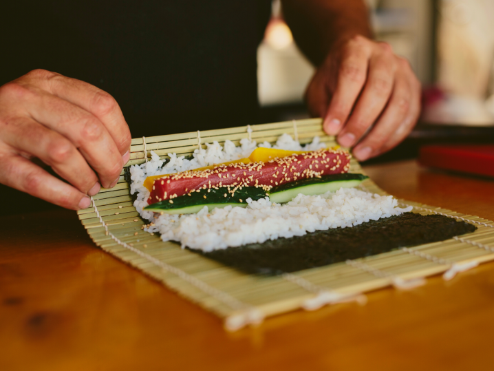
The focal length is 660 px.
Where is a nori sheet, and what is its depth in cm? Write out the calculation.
Position in the image: (339, 244)
Edge pixels: (190, 250), (475, 227)
Apparent size = sqrt((475 - 190)**2 + (250 - 227)**2) = 286 px
True size ~ 20.4 cm
Distance = focal length * true size / apparent size = 660 * 20.4 / 286 = 47.1 cm
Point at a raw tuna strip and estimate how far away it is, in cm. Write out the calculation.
Position in the image: (252, 174)
Edge pixels: (151, 192), (349, 159)
Apparent size = sqrt((349 - 151)**2 + (192 - 159)**2) = 201 px
True size ~ 17.2 cm
Distance = focal length * true size / apparent size = 660 * 17.2 / 201 = 56.5 cm
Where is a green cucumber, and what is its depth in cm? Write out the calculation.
Position in the image: (254, 193)
Edge pixels: (144, 208), (367, 177)
Apparent size = sqrt((367 - 144)**2 + (208 - 177)**2) = 225 px
True size ~ 18.6 cm
Distance = focal length * true size / apparent size = 660 * 18.6 / 225 = 54.6 cm
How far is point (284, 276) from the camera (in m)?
0.429
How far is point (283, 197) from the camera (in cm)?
56.2
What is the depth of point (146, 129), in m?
0.761
